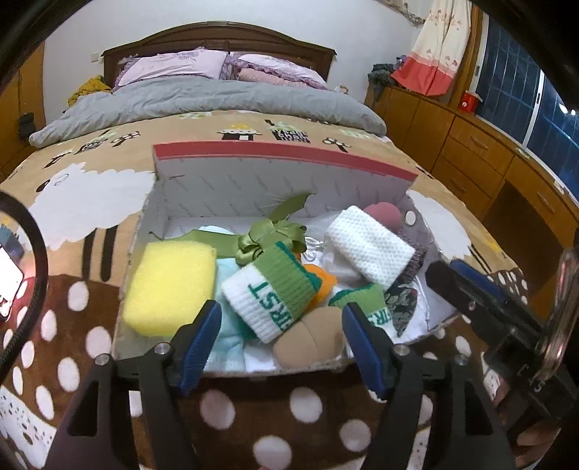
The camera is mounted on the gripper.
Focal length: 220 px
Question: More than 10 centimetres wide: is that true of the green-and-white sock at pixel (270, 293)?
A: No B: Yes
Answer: A

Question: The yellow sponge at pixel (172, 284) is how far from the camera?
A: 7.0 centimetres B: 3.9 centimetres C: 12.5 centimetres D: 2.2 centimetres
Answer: C

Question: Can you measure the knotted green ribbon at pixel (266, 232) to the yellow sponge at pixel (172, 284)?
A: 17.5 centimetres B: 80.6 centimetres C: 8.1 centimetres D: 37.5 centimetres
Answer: C

